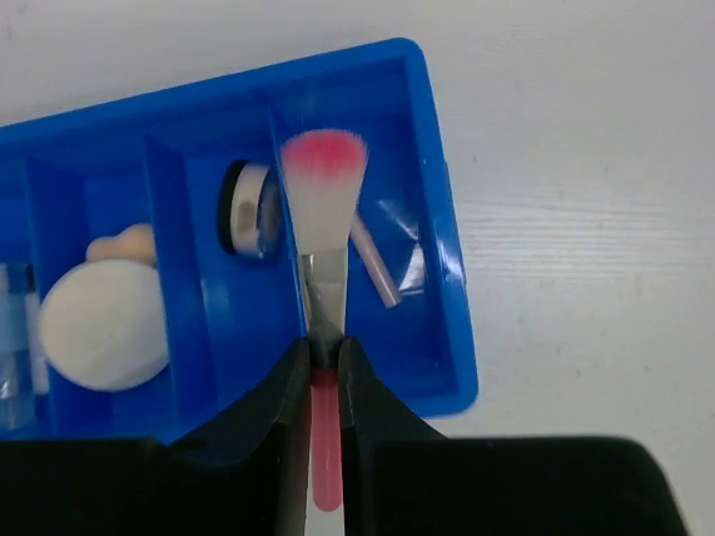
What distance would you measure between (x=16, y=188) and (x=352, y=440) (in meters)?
0.39

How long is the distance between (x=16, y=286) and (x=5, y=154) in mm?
90

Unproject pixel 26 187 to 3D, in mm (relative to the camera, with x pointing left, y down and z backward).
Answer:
(209, -51, -306)

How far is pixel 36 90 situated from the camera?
37.7 centimetres

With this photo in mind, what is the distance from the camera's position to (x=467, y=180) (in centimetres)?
34.0

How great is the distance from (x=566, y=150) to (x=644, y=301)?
0.11 metres

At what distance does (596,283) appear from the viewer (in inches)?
12.83

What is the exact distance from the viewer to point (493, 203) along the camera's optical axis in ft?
1.10

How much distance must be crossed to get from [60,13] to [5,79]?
2.65 inches

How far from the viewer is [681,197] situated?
325 mm

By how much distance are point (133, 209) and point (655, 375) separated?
37.5cm

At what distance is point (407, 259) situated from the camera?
0.33 meters

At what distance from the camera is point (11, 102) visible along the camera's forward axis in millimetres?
379

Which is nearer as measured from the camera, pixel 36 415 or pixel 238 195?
pixel 238 195

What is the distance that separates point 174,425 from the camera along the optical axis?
0.946 feet

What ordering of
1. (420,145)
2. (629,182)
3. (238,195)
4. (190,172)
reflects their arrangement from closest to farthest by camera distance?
(420,145) < (238,195) < (629,182) < (190,172)

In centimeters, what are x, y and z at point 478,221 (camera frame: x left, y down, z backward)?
(-8.2, -3.1, -33.7)

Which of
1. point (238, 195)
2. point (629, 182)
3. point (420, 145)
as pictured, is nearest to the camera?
point (420, 145)

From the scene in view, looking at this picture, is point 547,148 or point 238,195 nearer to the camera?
point 238,195

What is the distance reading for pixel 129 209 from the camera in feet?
1.18

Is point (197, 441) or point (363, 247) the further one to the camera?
point (363, 247)

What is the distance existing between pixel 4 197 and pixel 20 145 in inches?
3.98

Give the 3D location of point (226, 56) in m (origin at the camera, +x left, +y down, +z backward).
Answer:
(0.097, -0.155, -0.364)
